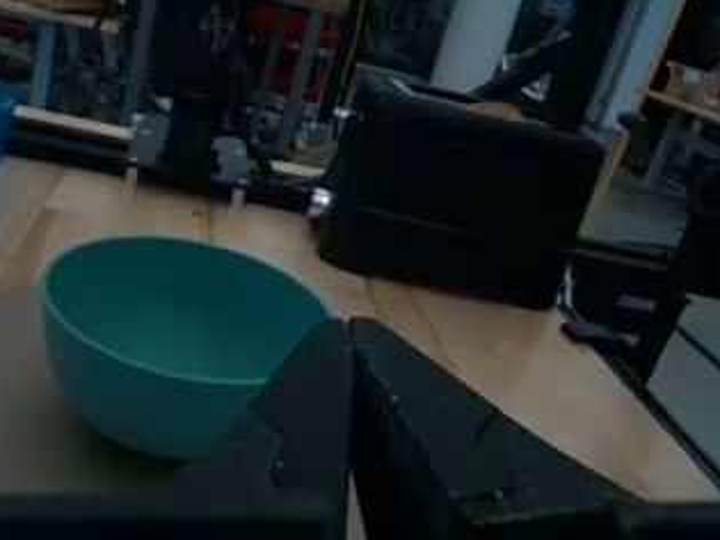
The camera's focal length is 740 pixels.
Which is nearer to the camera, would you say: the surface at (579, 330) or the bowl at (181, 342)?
bowl at (181, 342)
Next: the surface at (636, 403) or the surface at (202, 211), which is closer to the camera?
surface at (636, 403)
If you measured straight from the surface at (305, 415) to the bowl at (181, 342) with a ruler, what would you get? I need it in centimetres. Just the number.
37.2
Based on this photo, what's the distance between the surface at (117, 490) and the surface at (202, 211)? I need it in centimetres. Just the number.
39.7
